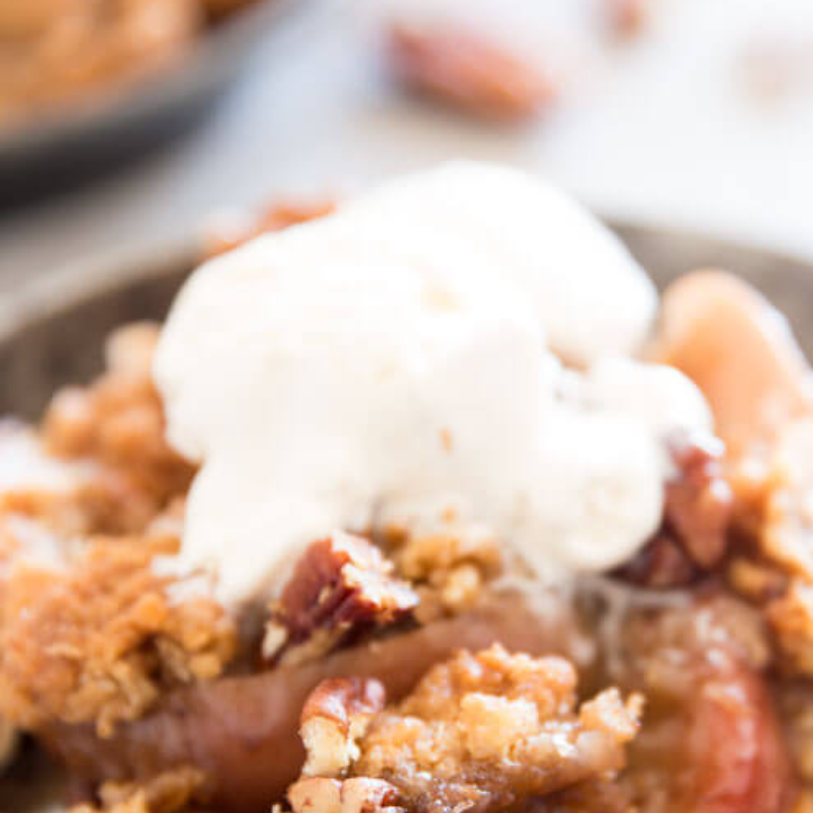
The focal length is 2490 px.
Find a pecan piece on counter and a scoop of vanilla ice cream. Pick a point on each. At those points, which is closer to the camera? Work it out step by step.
Pecan piece on counter: at (468, 73), depth ≈ 44.7 cm
Scoop of vanilla ice cream: at (421, 381), depth ≈ 26.5 cm
Comparison: 26.5 < 44.7
Closer to the camera: scoop of vanilla ice cream
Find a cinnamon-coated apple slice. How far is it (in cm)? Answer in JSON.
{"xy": [275, 698], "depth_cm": 25.7}
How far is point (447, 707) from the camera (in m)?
0.251
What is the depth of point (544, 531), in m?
0.266
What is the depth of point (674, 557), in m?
0.267
